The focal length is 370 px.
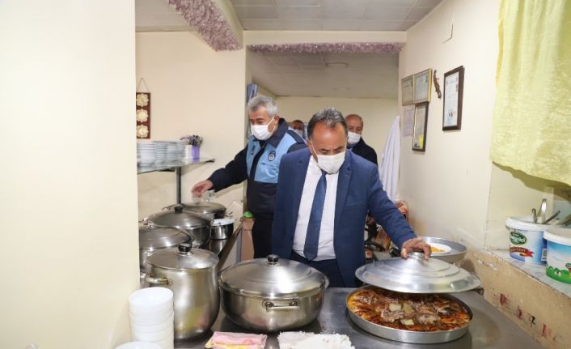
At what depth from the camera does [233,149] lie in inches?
145

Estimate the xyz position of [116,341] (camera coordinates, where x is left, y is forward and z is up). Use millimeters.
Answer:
(464, 1021, -457)

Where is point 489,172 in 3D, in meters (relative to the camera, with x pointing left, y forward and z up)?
(-1.08, 1.98, 0.01)

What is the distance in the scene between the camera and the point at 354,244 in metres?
1.81

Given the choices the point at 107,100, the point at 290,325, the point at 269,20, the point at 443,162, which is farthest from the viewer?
the point at 269,20

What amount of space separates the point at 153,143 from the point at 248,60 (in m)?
2.15

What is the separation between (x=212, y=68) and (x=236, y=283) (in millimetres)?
2917

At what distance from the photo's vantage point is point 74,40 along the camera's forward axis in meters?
0.83

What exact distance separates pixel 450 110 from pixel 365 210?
115cm

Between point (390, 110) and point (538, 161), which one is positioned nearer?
point (538, 161)

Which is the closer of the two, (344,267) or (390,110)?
(344,267)

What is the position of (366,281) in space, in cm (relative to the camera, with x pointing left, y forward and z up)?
(-27, 124, -35)

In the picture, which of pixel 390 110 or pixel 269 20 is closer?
pixel 269 20

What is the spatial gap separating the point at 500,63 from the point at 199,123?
2693 mm

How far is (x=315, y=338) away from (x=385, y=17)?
2889 millimetres

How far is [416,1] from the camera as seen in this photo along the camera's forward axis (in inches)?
112

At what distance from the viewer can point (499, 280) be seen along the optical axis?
1828 mm

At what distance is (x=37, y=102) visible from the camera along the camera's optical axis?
2.40 feet

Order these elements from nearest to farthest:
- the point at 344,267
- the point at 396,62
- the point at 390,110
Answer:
the point at 344,267 < the point at 396,62 < the point at 390,110

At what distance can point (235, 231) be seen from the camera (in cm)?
298

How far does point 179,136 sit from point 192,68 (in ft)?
2.24

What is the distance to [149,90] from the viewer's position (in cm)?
373

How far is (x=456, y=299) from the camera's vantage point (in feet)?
4.59
